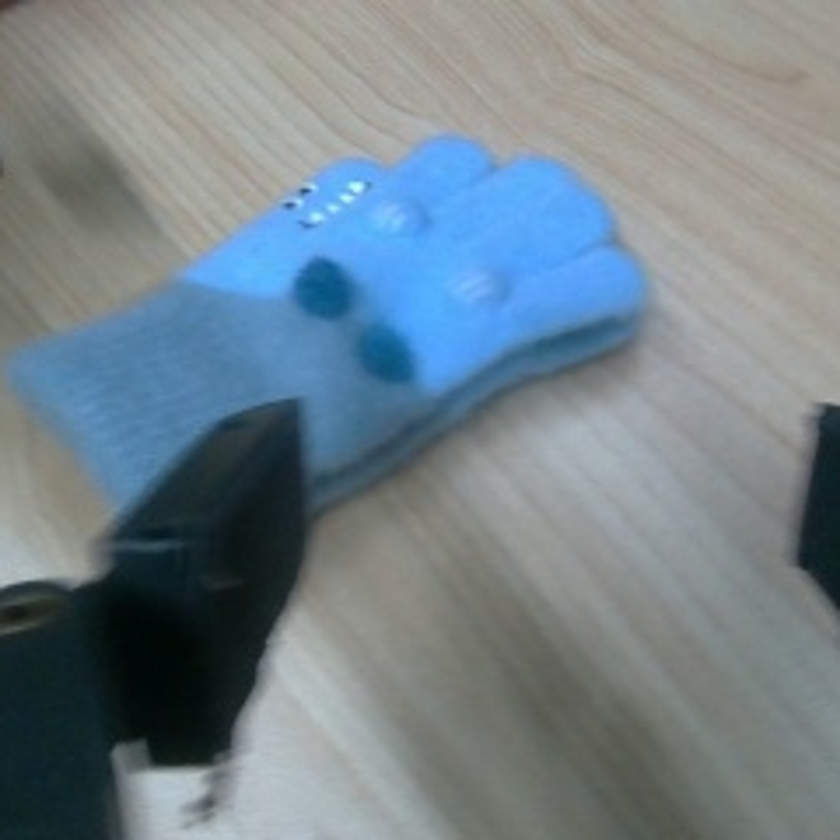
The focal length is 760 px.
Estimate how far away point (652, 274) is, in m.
0.195
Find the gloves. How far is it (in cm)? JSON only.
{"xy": [351, 316], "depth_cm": 17.1}
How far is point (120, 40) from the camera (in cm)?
24.8
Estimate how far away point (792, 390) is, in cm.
17.8
